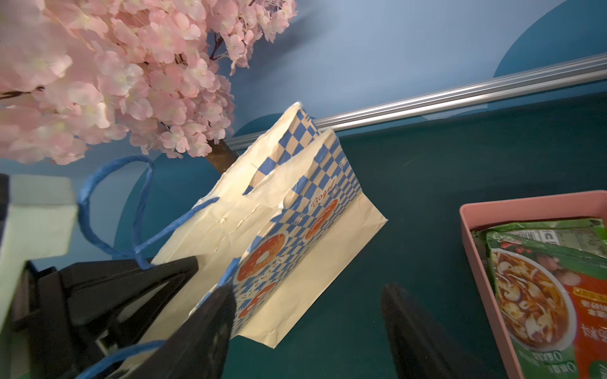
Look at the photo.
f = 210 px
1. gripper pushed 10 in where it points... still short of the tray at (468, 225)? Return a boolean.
false
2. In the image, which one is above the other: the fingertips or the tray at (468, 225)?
the tray at (468, 225)
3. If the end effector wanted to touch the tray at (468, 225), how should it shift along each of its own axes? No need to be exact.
right: 25 cm, down: 11 cm, forward: 21 cm
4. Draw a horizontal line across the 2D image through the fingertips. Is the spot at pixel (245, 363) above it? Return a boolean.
false
